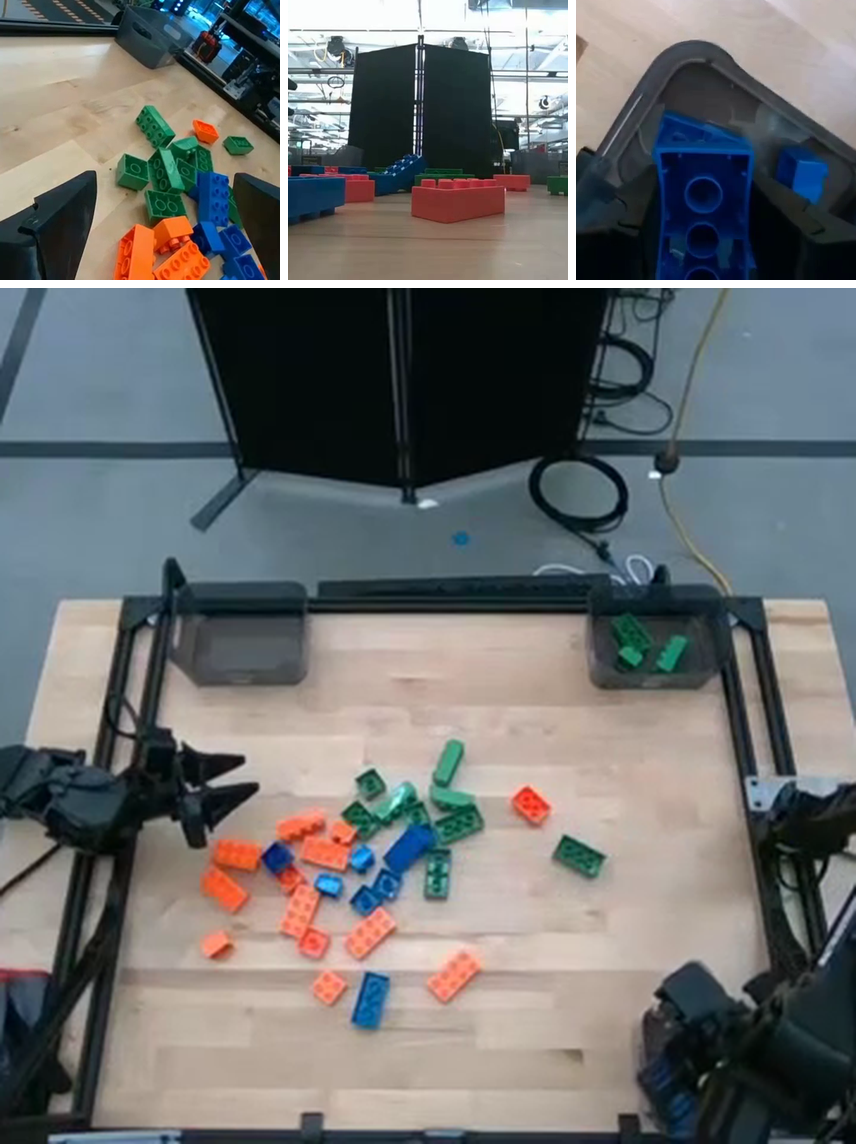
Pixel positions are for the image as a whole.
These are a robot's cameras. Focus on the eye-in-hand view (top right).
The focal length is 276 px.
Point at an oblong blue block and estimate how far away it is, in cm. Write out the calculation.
Location: (702, 186)
Edges: (685, 194), (721, 194)
Span in the image = 721 - 685 = 36 px
True span ≈ 1.1 cm
Distance = focal length * true span / span in the image = 276 * 1.1 / 36 = 8.4 cm
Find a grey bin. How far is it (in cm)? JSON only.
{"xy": [687, 54], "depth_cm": 20.1}
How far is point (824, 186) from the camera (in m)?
0.224
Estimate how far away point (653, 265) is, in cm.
6.9
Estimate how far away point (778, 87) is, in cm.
20.5
